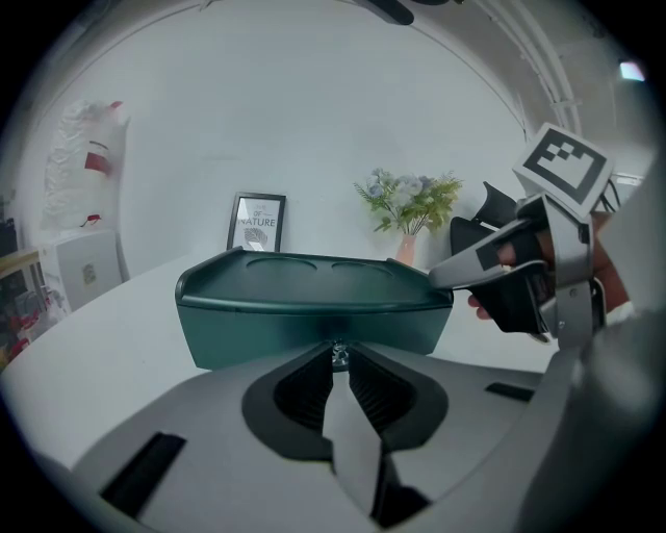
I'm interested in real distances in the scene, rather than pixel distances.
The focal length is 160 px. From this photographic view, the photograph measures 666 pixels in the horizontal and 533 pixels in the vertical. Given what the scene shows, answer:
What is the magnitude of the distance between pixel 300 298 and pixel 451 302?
5.83 inches

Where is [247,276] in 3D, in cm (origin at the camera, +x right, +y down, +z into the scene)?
(-8.3, 1.1, 13.8)

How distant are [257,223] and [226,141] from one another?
295 mm

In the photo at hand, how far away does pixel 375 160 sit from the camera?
0.467 m

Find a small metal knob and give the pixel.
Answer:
(338, 357)

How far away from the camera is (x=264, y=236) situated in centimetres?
41.8

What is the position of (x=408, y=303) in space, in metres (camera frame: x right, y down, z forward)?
(0.066, 0.034, 0.130)

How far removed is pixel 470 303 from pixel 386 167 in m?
0.517

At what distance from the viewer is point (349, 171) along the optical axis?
0.462m

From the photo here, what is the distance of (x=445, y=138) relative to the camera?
49.1 cm

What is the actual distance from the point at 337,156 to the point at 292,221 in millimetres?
253

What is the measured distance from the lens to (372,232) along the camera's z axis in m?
0.536

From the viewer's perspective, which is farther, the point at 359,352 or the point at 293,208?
the point at 293,208

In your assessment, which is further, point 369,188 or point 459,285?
point 369,188

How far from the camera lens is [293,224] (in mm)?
472

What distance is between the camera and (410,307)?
0.425 ft

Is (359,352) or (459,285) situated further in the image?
(459,285)

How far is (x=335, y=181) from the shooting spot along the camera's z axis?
1.521 feet
